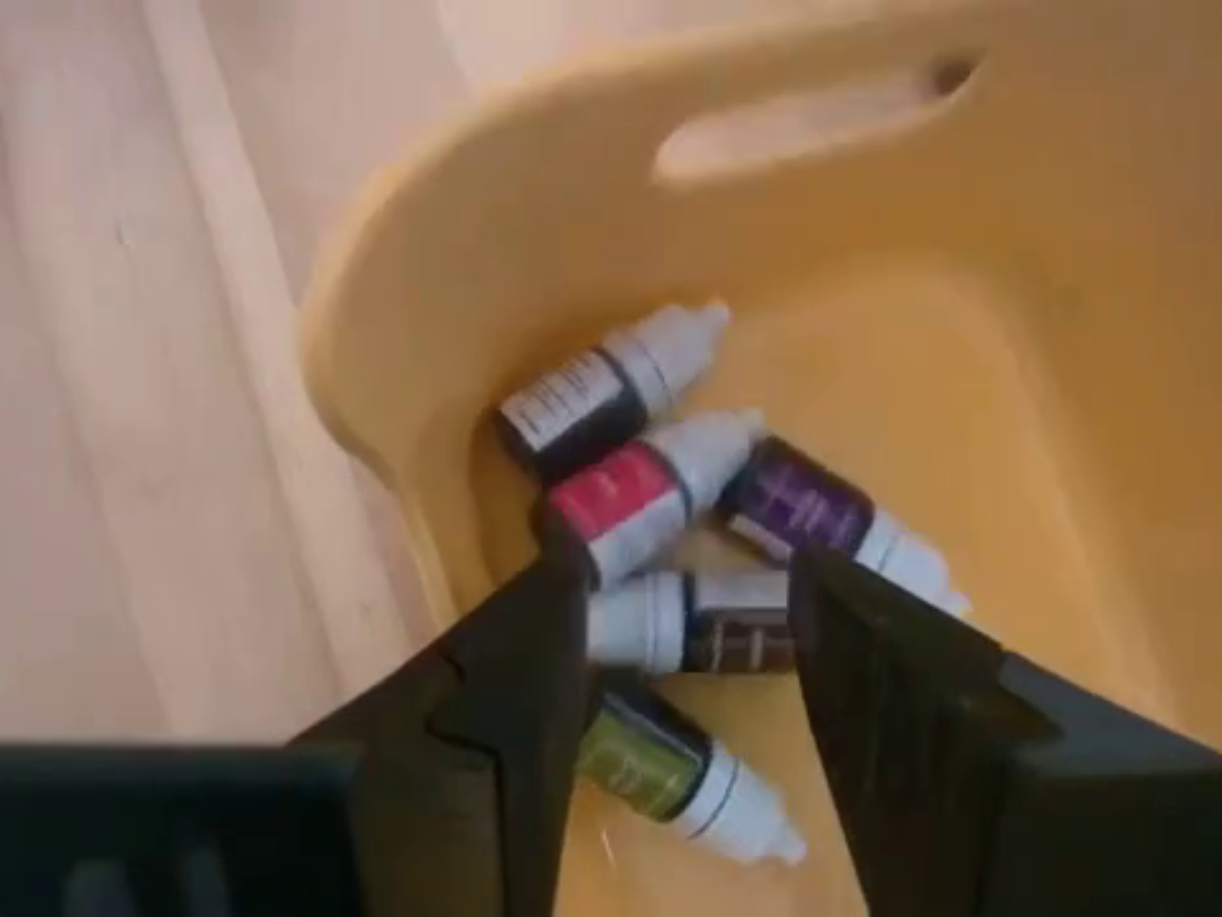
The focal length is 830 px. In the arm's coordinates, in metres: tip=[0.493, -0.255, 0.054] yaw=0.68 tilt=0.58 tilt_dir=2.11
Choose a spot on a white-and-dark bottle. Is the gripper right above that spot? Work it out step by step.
White-and-dark bottle: pixel (678, 620)
Going straight down, the gripper lands at: (642, 607)
Offset right in the image: about 0.006 m
Offset up in the image: about -0.002 m
Image right, in the arm's axes = (cos(yaw), sin(yaw)) = (cos(0.68), sin(0.68)) = (0.778, 0.629)
Image up, in the arm's axes = (-sin(yaw), cos(yaw)) = (-0.629, 0.778)
Move = offset right * image right + offset up * image up = 0.006 * (0.778, 0.629) + (-0.002) * (-0.629, 0.778) = (0.006, 0.002) m
New position = tip + move = (0.493, -0.255) + (0.006, 0.002) = (0.499, -0.253) m
Distance to move = sqrt(0.006^2 + 0.002^2) = 0.006 m
Lined up (within 0.02 m)? 0.006 < 0.02, so yes
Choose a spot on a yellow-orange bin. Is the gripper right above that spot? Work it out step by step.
Yellow-orange bin: pixel (1113, 383)
Going straight down, the gripper lands at: (642, 607)
Offset right in the image: about 0.089 m
Offset up in the image: about 0.042 m
Image right, in the arm's axes = (cos(yaw), sin(yaw)) = (cos(0.68), sin(0.68)) = (0.778, 0.629)
Image up, in the arm's axes = (-sin(yaw), cos(yaw)) = (-0.629, 0.778)
Move = offset right * image right + offset up * image up = 0.089 * (0.778, 0.629) + 0.042 * (-0.629, 0.778) = (0.043, 0.089) m
New position = tip + move = (0.493, -0.255) + (0.043, 0.089) = (0.536, -0.166) m
Distance to move = sqrt(0.043^2 + 0.089^2) = 0.099 m
Lined up (within 0.02 m)? 0.099 >= 0.02, so no
